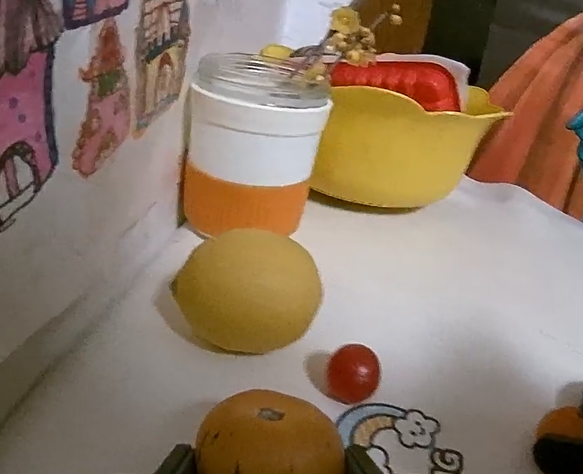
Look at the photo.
The estimated depth of the spot at pixel column 261, row 456 from the camera is 12.3 centimetres.
In the real scene, the spot at pixel column 453, row 98 and the spot at pixel column 261, row 456 are separated by 32.4 centimetres, point to point.
Looking at the spot at pixel column 415, row 336 and the spot at pixel column 117, row 349, the one further back is the spot at pixel column 415, row 336.
Of the spot at pixel column 453, row 98 and the spot at pixel column 453, row 466, the one sitting further away is the spot at pixel column 453, row 98.
The distance between the lens and the spot at pixel column 357, row 116 is 34.3 centimetres.
Along the camera's viewing axis, the spot at pixel column 29, row 156 is 14.8 centimetres out.
